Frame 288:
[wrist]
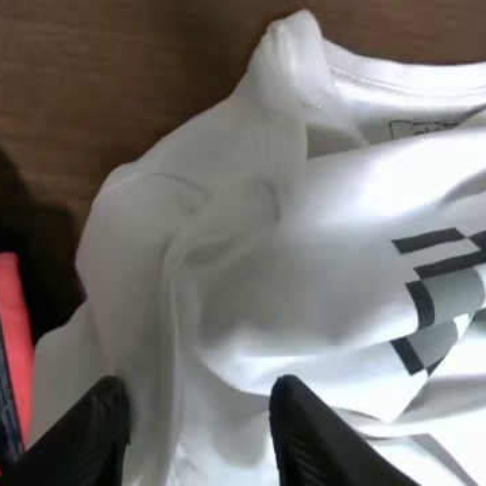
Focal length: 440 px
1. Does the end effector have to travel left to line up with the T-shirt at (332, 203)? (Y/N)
N.
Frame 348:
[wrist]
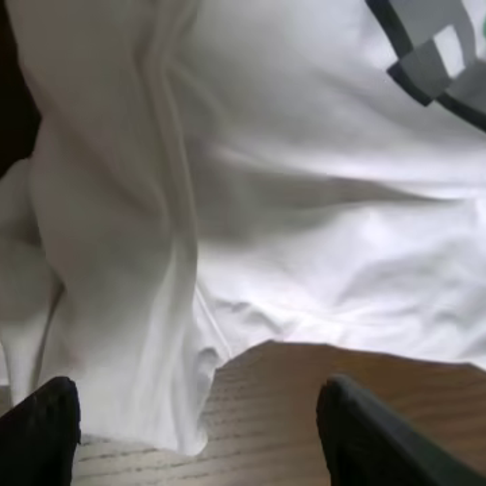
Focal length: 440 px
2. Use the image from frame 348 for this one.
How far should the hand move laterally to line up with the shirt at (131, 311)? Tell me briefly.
It's 22 mm left.
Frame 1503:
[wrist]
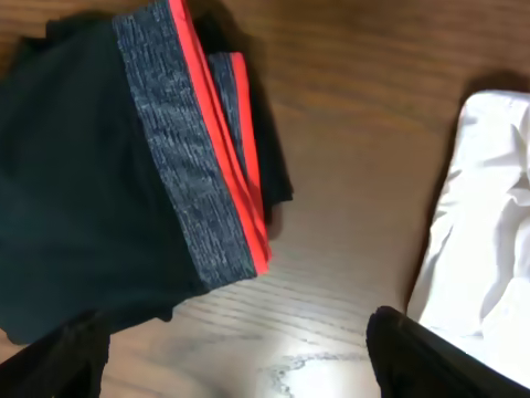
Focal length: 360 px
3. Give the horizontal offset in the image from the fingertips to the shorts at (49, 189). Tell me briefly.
Close to 109 mm left.
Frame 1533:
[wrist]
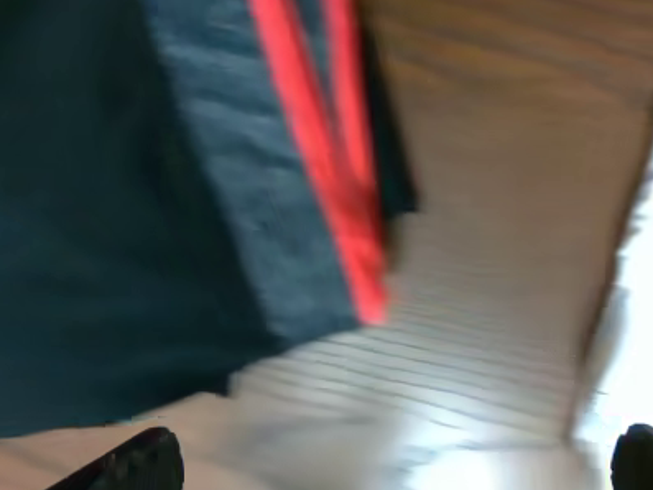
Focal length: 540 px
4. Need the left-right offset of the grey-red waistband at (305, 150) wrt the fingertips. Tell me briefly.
Close to 36 mm left.
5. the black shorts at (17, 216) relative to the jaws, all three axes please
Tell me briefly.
Shift 134 mm left, 6 mm up and 104 mm forward.
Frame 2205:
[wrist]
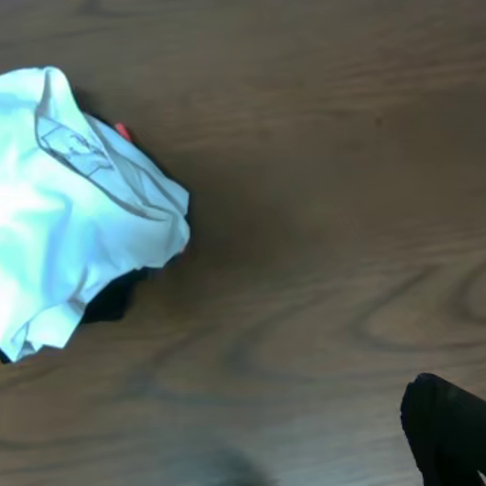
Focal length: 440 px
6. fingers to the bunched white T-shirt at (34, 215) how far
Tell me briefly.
Approximately 256 mm.
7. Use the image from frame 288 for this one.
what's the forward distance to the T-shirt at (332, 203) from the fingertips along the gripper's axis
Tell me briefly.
80 mm or so.
